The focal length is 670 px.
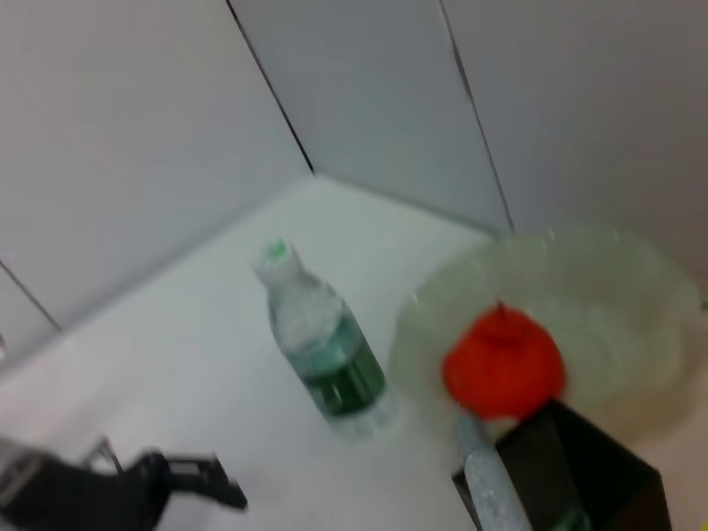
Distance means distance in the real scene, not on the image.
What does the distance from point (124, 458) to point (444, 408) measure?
12.71 inches

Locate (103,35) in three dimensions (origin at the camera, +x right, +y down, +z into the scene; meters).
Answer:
(-0.298, -0.267, 0.780)

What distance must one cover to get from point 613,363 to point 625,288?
6.0 centimetres

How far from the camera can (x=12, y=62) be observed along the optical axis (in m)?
0.742

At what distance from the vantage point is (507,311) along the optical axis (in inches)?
18.71

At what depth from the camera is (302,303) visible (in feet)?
1.532

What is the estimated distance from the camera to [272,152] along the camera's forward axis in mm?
935

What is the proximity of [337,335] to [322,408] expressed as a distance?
2.83 inches

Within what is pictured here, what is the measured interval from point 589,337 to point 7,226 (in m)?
0.660

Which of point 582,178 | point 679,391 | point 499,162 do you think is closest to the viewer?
point 679,391

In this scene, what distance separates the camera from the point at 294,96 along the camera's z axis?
0.864m

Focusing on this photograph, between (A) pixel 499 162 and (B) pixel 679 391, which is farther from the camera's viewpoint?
(A) pixel 499 162

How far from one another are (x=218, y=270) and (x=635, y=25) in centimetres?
57.7

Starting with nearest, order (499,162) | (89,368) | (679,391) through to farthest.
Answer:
(679,391)
(499,162)
(89,368)

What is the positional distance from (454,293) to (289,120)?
0.462 meters

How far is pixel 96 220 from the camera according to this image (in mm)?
844

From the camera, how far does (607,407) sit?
436 mm

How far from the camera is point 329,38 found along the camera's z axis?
2.309ft

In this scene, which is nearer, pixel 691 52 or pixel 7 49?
pixel 691 52

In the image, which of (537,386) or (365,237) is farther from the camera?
(365,237)

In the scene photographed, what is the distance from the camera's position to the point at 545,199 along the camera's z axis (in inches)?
22.95

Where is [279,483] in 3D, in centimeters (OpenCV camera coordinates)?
(-6.5, 17.0, 52.8)

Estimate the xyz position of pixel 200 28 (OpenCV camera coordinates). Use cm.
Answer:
(-19.9, -29.5, 83.3)
